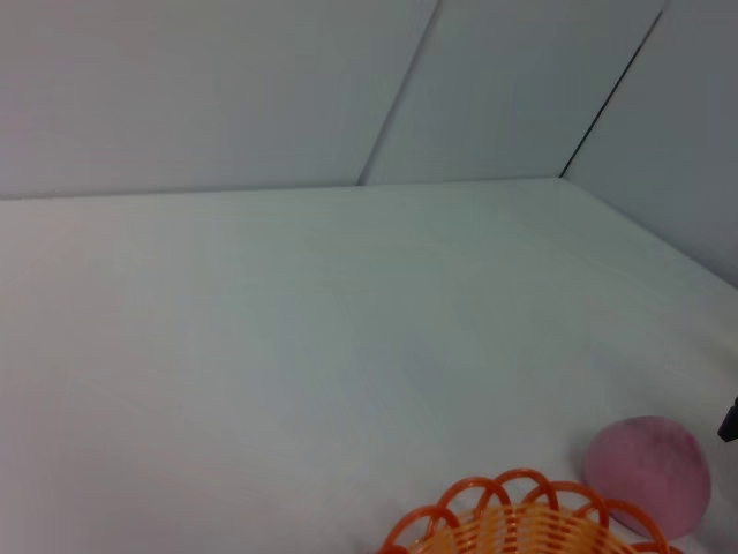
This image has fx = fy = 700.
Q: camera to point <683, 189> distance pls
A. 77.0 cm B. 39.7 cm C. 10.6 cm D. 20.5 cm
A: A. 77.0 cm
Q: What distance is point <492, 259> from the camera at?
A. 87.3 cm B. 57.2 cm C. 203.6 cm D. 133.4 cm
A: B. 57.2 cm
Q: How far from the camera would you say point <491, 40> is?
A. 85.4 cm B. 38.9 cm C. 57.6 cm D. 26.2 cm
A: C. 57.6 cm
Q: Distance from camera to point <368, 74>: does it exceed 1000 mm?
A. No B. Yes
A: A. No
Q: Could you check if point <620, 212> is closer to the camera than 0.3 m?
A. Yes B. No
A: B. No
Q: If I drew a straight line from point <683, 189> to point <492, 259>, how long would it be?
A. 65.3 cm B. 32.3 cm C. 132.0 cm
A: B. 32.3 cm
